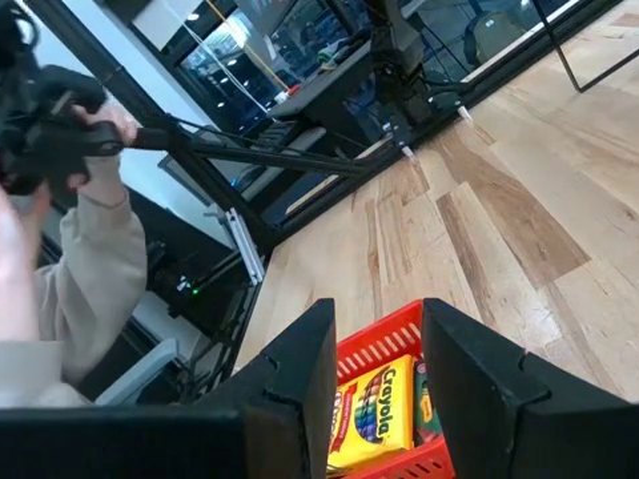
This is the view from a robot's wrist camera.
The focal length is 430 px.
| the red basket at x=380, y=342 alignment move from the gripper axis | 1.3 cm to the right, then 12.1 cm down. |
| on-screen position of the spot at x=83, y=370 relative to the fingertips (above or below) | Below. |
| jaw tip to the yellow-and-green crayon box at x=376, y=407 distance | 18.3 cm. |
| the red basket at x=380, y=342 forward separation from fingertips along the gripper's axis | 17.0 cm. |
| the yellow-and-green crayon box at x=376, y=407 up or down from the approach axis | Down. |
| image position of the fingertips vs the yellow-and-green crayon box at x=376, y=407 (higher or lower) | Higher. |
